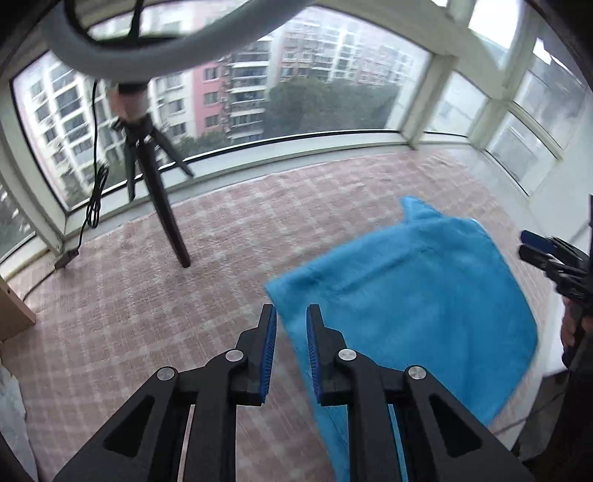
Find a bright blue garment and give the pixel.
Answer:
(408,297)

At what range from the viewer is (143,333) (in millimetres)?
228

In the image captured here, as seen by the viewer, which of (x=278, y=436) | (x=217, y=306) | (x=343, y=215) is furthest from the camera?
(x=343, y=215)

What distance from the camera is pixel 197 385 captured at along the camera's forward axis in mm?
63

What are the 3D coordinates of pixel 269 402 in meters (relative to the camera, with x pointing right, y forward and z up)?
(-0.027, 0.217, -0.176)

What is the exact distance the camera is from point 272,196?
0.382 metres

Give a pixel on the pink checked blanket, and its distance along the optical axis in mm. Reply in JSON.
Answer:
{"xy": [148, 297], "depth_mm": 255}

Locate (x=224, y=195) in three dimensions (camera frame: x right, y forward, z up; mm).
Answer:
(-117, 369, 91)

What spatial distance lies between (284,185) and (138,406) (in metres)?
0.392

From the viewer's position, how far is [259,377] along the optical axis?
0.069 m

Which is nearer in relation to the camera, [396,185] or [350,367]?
[350,367]

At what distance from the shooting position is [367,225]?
377 mm

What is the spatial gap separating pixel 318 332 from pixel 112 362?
0.285m

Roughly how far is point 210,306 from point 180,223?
14.8cm

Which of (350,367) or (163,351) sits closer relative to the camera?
(350,367)

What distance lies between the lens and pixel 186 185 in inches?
14.53

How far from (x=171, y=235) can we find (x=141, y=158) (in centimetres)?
10.0

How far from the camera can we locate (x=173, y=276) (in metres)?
0.277

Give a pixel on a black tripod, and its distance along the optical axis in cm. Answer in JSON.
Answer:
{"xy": [159, 208], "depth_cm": 21.3}

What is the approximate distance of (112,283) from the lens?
25.1 centimetres
